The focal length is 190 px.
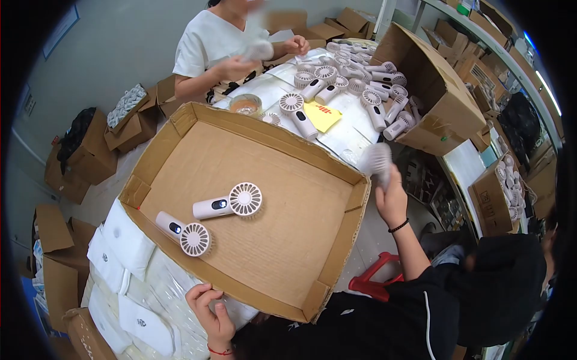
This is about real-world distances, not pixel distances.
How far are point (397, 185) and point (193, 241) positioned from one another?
0.429 meters

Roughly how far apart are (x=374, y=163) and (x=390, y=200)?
93mm

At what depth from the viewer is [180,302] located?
0.929ft

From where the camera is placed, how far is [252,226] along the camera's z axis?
0.353m

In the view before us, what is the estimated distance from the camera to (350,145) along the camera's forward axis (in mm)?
433

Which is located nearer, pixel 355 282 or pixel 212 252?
pixel 212 252

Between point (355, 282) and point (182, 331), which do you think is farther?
point (355, 282)

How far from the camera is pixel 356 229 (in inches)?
11.51

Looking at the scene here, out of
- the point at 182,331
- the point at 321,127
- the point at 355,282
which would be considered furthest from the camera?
the point at 355,282

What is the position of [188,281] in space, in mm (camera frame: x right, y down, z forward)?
(-204, 192, 306)

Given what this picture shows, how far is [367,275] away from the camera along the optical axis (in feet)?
2.984

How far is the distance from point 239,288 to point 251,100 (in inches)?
17.12

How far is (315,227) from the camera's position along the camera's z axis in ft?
1.164

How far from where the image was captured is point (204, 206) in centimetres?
32.6

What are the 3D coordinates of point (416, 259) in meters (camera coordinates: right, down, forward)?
(0.275, 0.152, 0.302)

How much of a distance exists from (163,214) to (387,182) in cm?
48.0

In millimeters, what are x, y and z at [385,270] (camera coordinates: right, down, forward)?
(584, 489, 911)

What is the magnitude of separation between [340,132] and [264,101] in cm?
22.2

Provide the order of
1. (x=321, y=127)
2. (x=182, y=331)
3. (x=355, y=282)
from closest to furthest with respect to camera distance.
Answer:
1. (x=182, y=331)
2. (x=321, y=127)
3. (x=355, y=282)

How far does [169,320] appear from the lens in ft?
0.852

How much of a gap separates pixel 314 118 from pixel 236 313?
47.9 cm

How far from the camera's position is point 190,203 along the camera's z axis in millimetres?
358
